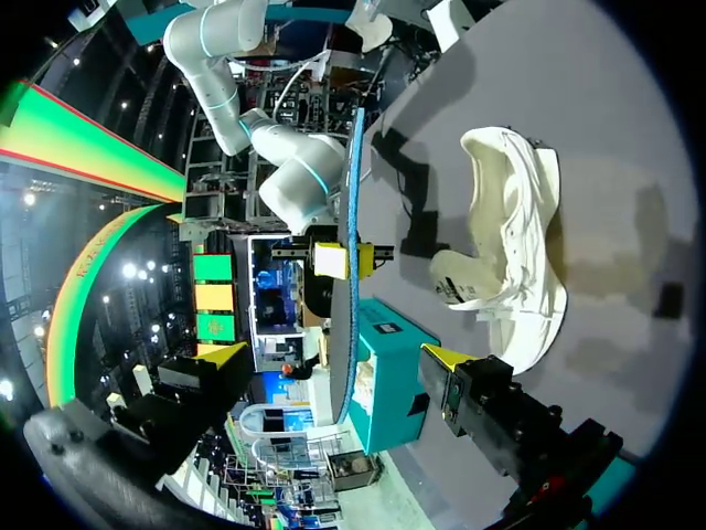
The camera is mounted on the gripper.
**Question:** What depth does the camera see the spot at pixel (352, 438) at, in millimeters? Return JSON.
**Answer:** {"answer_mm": 3389}

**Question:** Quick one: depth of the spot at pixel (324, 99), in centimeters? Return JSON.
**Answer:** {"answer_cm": 220.6}

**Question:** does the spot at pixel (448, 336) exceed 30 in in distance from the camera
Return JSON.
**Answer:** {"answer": false}

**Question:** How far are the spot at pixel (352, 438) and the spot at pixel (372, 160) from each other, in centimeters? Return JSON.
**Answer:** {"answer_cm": 441.1}

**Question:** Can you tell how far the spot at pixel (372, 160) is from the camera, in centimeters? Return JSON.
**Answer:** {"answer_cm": 75.7}

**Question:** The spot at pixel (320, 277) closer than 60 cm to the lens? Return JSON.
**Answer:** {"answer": true}

